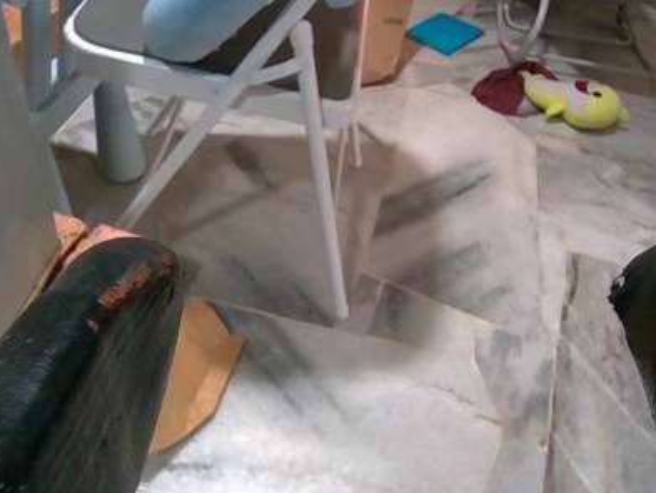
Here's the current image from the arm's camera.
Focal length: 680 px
point <379, 383> depth beyond point <17, 376> (centimetres) = 93.4
point <297, 296> depth beyond point <353, 465> (centimetres) = 18.3
point <524, 258> depth beyond point <334, 296> (centimetres) = 19.6
distance between point <17, 376> and point <353, 465> (centimetres) = 89.0
point <368, 478> distance from viewpoint (centimetres) = 89.8
